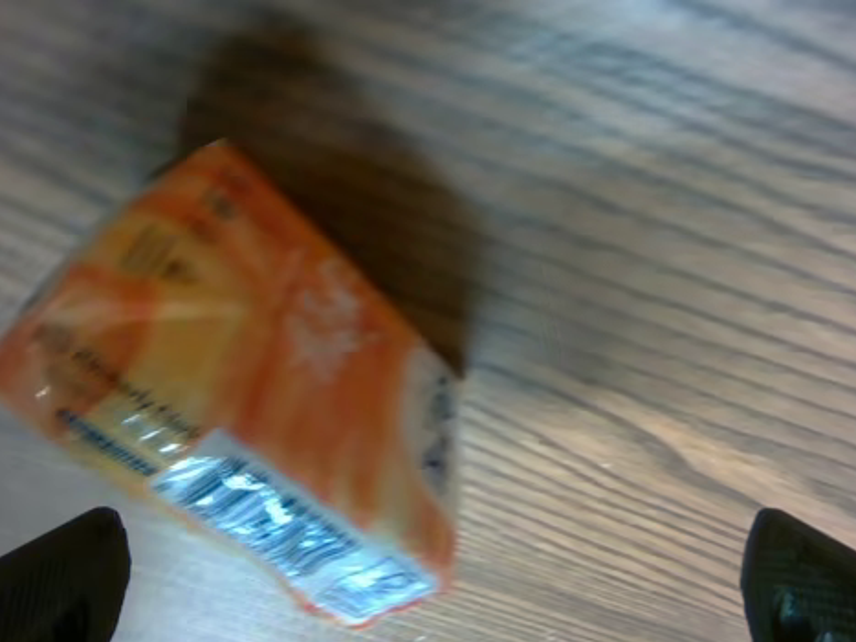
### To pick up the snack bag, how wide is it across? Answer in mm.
The width across the snack bag works out to 50 mm.

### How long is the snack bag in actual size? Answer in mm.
The longest side of the snack bag is approximately 74 mm.

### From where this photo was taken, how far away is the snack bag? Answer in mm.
The photo places the snack bag at a depth of 79 mm.

